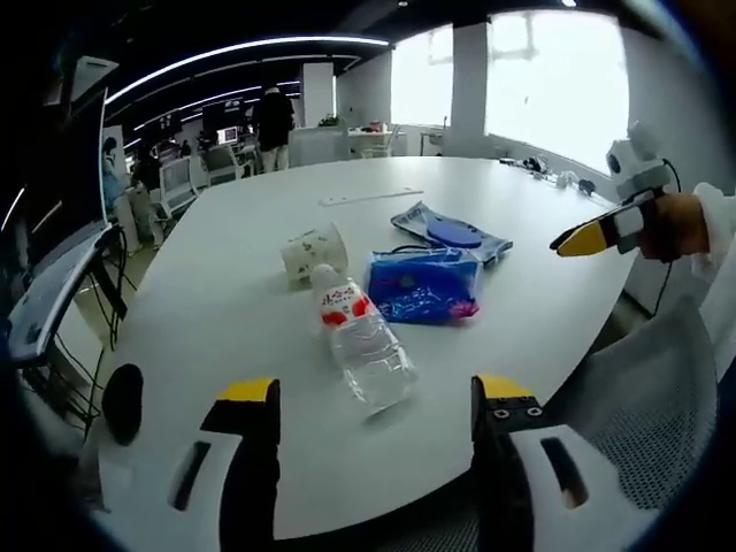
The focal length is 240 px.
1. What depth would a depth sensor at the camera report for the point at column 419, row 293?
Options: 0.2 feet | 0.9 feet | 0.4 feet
0.9 feet
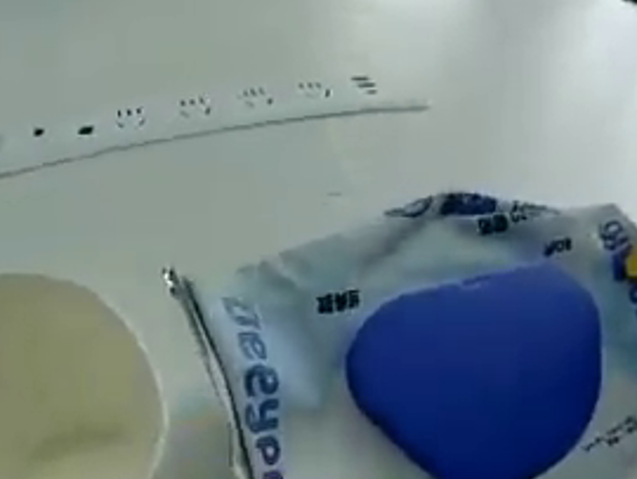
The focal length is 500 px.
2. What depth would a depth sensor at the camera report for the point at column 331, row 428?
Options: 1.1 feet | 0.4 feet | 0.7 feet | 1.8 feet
0.4 feet
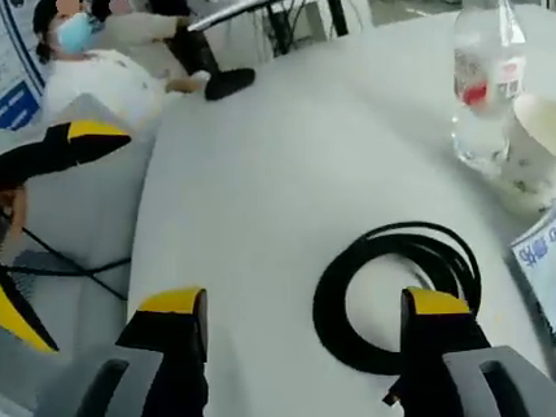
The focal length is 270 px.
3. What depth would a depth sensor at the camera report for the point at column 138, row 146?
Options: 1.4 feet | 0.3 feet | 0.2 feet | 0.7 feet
1.4 feet
